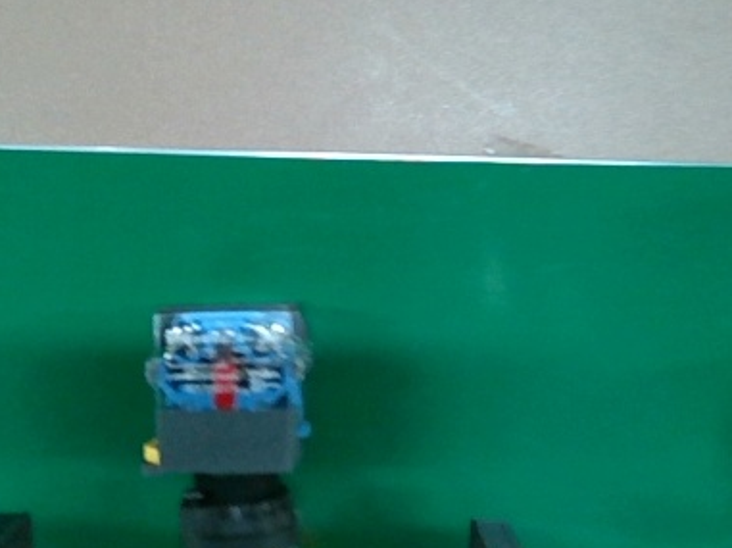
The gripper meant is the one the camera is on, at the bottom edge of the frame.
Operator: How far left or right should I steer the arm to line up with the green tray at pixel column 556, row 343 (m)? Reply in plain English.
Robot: Around 0.076 meters right.
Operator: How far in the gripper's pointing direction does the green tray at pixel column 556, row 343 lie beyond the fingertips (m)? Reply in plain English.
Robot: I'd say 0.032 meters.
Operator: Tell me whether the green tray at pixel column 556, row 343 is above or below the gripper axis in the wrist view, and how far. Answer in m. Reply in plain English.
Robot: Looks like 0.037 meters up.
